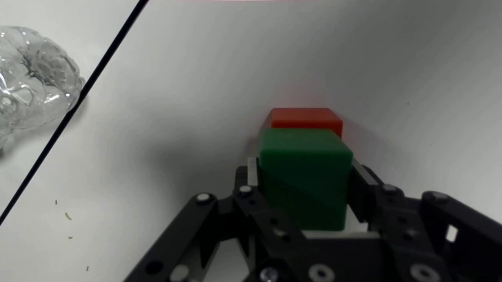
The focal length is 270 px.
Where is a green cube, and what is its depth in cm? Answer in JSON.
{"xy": [306, 156], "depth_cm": 14.4}
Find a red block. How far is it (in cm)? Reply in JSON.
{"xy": [290, 118], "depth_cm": 19.4}
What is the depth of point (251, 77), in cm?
23.0
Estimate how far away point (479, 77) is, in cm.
21.3
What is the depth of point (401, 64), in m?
0.22
